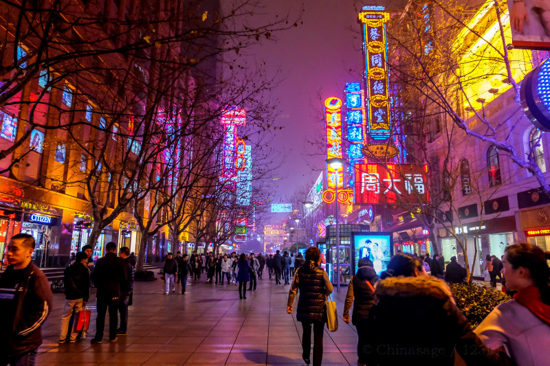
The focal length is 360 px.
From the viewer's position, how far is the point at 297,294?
16.3 m

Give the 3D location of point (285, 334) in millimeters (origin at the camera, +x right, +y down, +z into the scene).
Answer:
(242, 3449, 8242)

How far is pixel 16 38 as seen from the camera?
5359mm

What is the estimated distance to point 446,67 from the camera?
1070 cm

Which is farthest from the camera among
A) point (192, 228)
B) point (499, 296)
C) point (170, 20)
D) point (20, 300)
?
point (192, 228)

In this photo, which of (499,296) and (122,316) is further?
(122,316)

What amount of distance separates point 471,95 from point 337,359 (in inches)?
824

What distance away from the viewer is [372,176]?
23047 mm

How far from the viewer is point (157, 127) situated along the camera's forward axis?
11766 millimetres

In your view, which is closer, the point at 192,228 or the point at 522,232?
the point at 522,232

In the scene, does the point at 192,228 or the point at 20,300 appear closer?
the point at 20,300

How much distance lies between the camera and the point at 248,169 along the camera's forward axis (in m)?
27.2

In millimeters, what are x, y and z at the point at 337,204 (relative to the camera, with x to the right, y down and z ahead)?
(3111, 1100, 18156)

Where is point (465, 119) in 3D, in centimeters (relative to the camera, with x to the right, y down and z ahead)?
(1265, -426, 2417)

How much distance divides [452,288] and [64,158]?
23244 mm

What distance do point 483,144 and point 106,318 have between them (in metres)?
22.0

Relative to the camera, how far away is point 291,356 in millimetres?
6473

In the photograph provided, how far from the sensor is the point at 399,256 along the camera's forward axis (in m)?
2.98

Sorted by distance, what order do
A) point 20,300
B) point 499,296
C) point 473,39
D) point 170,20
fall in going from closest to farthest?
point 20,300 < point 499,296 < point 170,20 < point 473,39

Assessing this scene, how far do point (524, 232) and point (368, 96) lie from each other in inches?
462

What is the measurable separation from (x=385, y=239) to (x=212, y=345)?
421 inches

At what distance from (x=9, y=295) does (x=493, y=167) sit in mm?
23470

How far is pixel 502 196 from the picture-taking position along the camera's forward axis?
20141 millimetres
